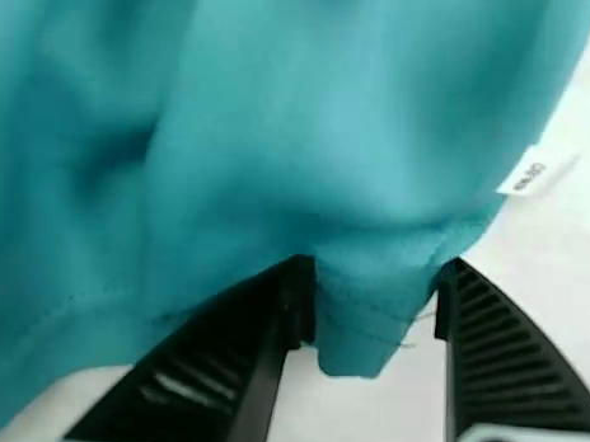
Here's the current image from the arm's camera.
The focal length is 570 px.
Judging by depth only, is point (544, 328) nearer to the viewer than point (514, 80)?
no

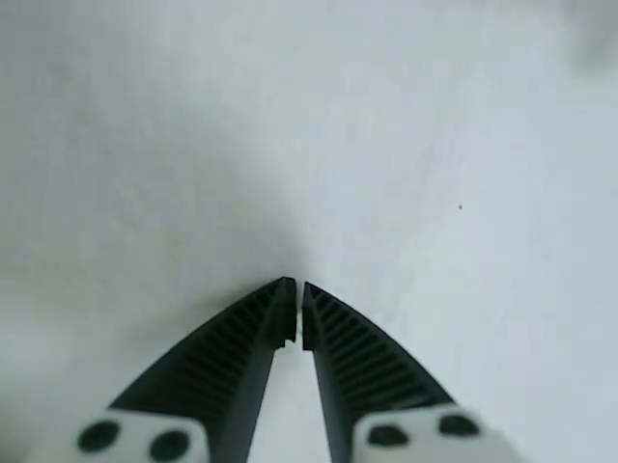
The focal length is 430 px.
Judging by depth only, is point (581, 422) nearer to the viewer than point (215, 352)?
no

